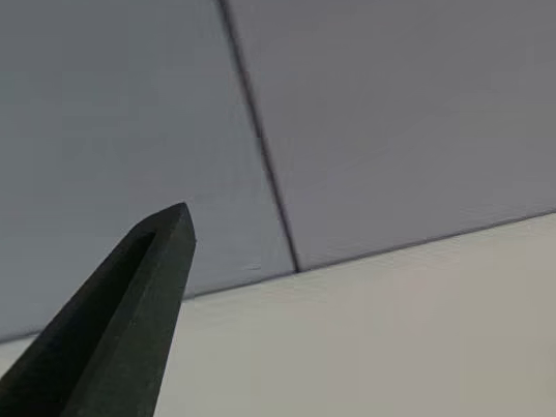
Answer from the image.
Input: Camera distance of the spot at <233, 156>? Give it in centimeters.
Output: Roughly 41.6 cm
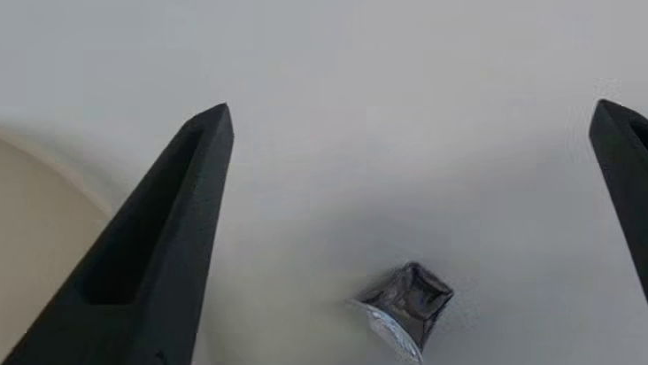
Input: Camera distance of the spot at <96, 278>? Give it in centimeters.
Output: Roughly 8.3 cm
